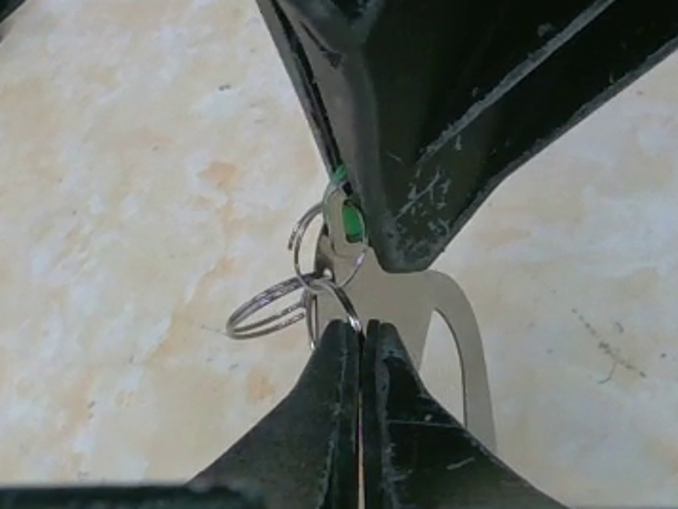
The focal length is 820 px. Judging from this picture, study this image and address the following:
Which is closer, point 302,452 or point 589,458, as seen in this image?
point 302,452

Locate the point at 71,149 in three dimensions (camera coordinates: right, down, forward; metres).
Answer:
(-0.136, -0.054, 0.422)

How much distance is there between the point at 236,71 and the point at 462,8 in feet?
0.980

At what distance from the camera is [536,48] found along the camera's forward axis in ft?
0.392

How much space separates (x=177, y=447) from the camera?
0.292 metres

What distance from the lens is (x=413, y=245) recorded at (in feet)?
0.523

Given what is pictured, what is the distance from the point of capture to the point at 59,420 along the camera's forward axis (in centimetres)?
32.0

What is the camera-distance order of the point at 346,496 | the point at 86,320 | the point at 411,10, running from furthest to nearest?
the point at 86,320 > the point at 411,10 > the point at 346,496

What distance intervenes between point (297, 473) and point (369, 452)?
11mm

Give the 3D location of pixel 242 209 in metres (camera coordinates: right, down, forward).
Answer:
(-0.040, -0.019, 0.348)

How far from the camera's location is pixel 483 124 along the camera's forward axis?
0.145 meters

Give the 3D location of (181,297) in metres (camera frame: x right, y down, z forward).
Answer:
(-0.063, 0.017, 0.333)

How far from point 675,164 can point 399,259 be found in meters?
0.161

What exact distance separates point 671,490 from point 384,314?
0.362 ft

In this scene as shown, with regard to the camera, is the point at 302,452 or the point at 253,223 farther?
the point at 253,223

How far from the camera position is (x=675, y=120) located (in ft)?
0.946

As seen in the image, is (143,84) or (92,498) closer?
(92,498)

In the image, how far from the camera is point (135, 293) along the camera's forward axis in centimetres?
34.4

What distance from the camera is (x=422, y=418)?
100 millimetres

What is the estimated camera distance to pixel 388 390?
0.360 ft

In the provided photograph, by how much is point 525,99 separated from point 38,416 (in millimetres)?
252

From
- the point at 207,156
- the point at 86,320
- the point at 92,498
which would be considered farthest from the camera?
the point at 207,156

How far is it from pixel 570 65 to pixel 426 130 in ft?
0.091
